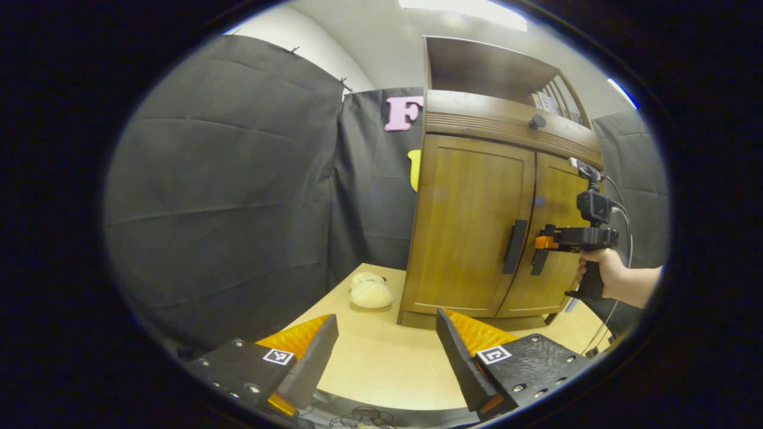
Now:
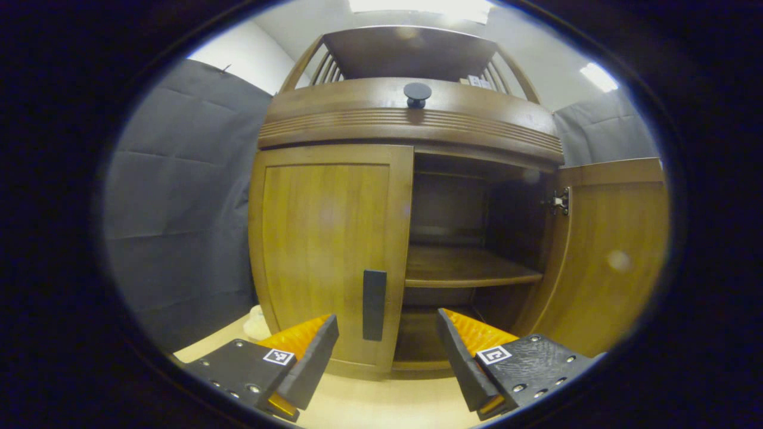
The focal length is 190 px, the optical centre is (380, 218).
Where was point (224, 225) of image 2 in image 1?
[310, 198]
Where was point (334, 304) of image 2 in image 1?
[480, 258]
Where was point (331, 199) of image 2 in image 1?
[491, 178]
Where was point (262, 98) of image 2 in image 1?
[333, 82]
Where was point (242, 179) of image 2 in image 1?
[327, 156]
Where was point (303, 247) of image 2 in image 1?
[468, 209]
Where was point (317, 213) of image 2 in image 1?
[481, 186]
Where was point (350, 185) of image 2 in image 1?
[502, 170]
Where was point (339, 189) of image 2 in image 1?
[496, 172]
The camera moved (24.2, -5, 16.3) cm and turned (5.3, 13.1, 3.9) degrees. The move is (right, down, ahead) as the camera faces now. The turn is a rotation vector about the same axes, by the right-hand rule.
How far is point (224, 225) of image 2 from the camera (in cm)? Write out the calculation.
Same point in image 1: (310, 198)
Lens distortion: too large to triangulate
Depth by eye ≈ 87.3 cm
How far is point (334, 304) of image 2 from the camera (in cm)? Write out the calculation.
Same point in image 1: (480, 258)
Lens distortion: too large to triangulate
Depth by eye ≈ 30.9 cm
